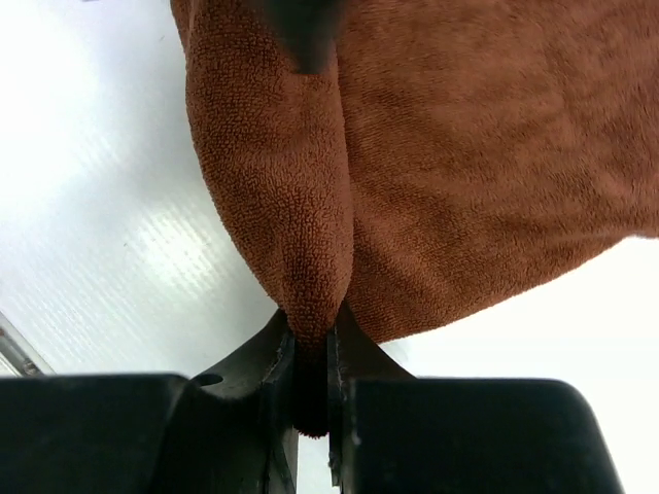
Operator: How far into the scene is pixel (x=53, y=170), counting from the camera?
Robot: 16.3 centimetres from the camera.
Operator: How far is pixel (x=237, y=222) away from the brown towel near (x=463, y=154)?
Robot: Roughly 9.4 centimetres.
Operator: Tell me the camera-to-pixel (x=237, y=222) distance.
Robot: Roughly 12.6 centimetres.
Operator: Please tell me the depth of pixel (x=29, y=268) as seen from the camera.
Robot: Approximately 16.6 centimetres.
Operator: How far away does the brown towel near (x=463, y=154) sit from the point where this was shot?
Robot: Approximately 16.1 centimetres.
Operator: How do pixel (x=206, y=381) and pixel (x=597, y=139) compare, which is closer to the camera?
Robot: Pixel (x=206, y=381).
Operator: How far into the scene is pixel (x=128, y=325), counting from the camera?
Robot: Approximately 17.0 centimetres.
